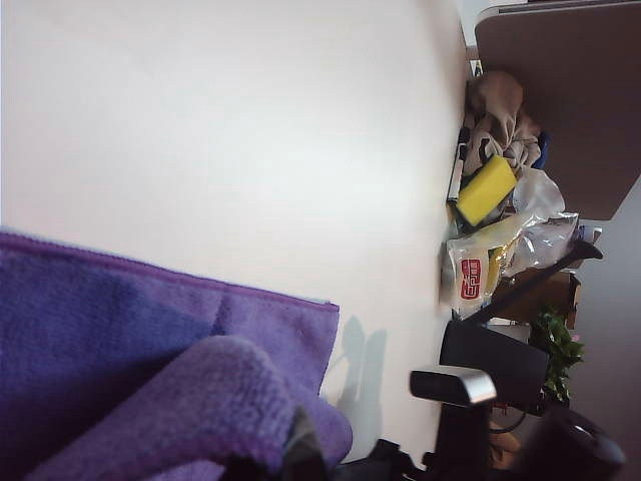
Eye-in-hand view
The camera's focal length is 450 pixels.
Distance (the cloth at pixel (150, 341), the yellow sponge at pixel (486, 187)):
65.4 cm.
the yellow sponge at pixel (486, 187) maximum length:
11.1 cm.
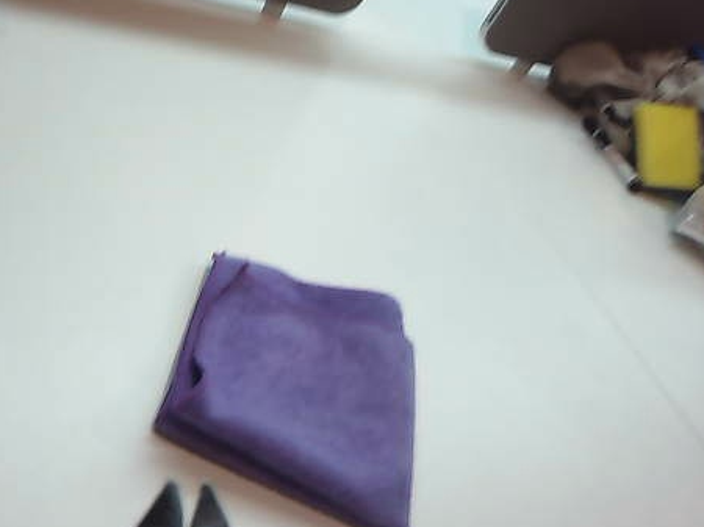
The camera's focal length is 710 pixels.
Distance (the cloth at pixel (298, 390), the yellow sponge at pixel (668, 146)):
67.6 cm.
